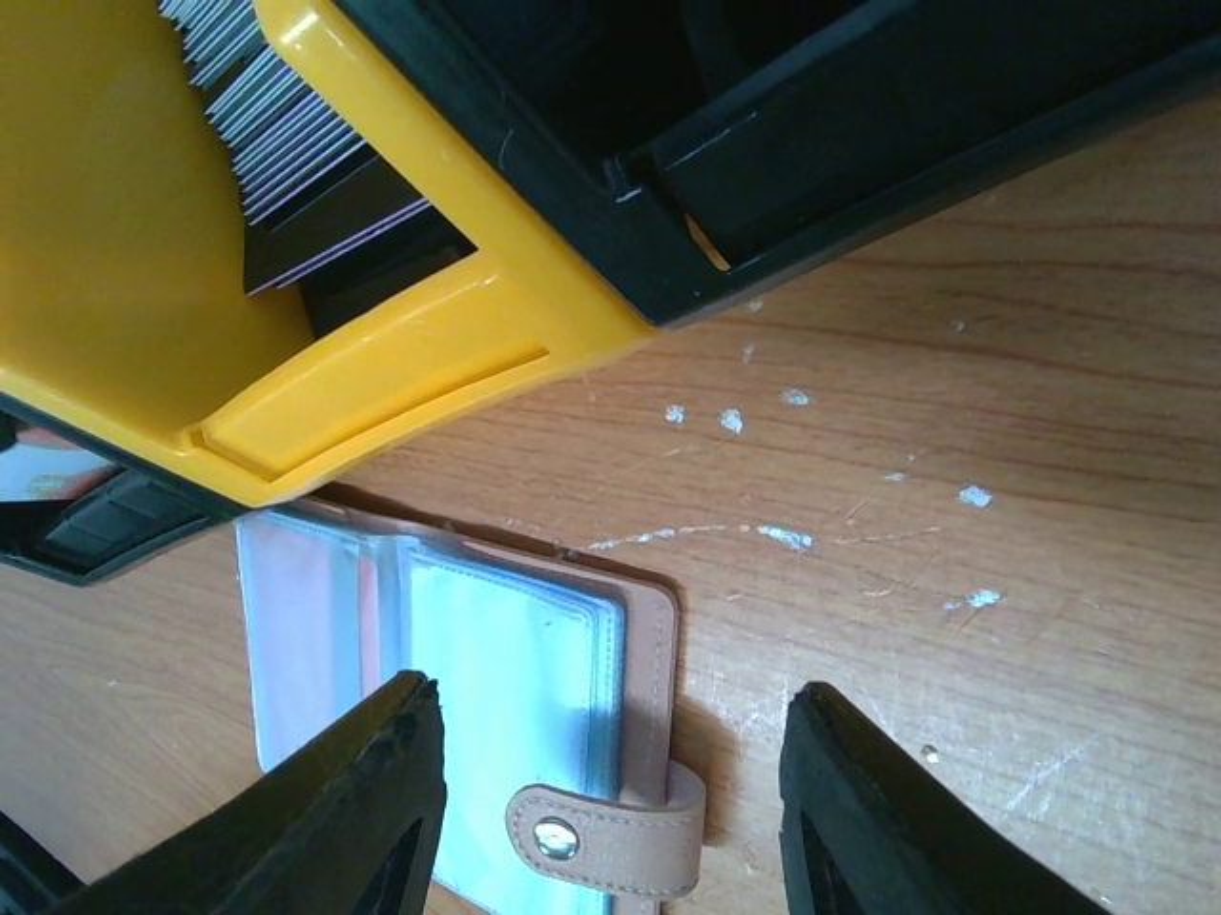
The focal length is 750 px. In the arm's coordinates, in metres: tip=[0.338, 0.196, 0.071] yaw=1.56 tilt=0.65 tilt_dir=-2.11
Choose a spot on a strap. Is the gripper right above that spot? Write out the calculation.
Strap: at (638, 853)
Where the gripper would land: (792, 575)
Offset right in the picture ≈ -0.022 m
Offset up in the picture ≈ -0.057 m
Picture right, in the arm's axes = (cos(yaw), sin(yaw)) = (cos(1.56), sin(1.56)) = (0.011, 1.000)
Picture up, in the arm's axes = (-sin(yaw), cos(yaw)) = (-1.000, 0.011)
Move = offset right × picture right + offset up × picture up = -0.022 × (0.011, 1.000) + (-0.057) × (-1.000, 0.011) = (0.057, -0.023) m
New position = tip + move = (0.338, 0.196) + (0.057, -0.023) = (0.395, 0.173) m
Length of the move = √(0.057² + (-0.023)²) = 0.061 m
Lined up (within 0.02 m)? 0.061 ≥ 0.02, so no
